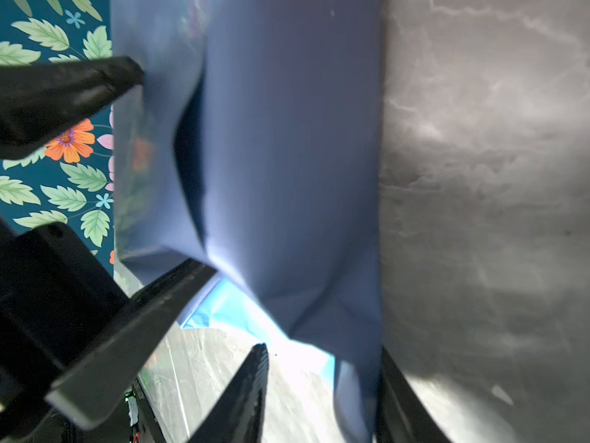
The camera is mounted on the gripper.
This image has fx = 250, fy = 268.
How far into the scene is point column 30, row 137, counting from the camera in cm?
11.6 cm

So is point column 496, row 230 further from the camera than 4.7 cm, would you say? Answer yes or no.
yes

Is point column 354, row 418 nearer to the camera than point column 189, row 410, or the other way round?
point column 354, row 418

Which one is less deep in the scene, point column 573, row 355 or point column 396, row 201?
point column 573, row 355

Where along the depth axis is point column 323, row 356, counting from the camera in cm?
13.8 cm

